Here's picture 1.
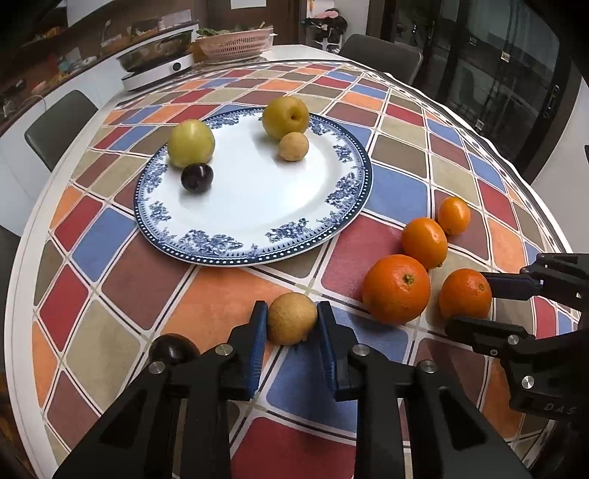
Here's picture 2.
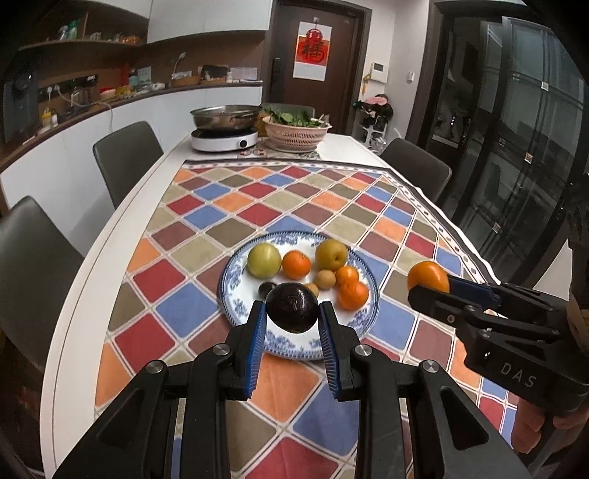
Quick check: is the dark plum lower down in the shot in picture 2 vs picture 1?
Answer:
Yes
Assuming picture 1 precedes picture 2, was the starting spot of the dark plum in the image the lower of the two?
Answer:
No
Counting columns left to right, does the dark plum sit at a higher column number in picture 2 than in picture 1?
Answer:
Yes
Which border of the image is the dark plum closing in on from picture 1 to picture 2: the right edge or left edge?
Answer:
Right edge
